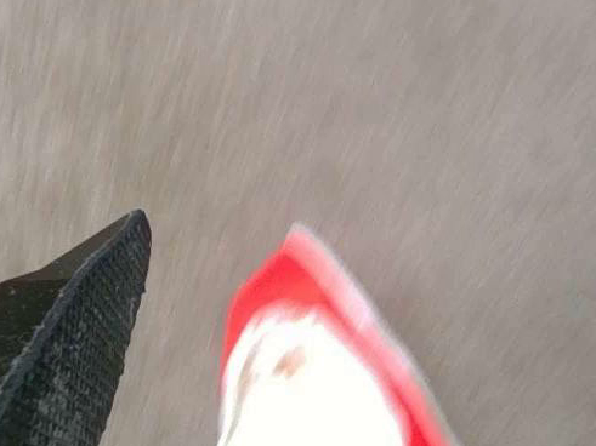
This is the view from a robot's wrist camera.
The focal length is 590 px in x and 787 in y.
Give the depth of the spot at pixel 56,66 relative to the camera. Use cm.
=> Roughly 41.6 cm
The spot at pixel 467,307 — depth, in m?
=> Roughly 0.375 m
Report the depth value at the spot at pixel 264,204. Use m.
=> Roughly 0.389 m
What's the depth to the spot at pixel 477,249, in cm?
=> Roughly 39.7 cm
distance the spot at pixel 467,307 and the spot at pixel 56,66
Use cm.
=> Roughly 30.3 cm
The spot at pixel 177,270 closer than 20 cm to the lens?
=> No
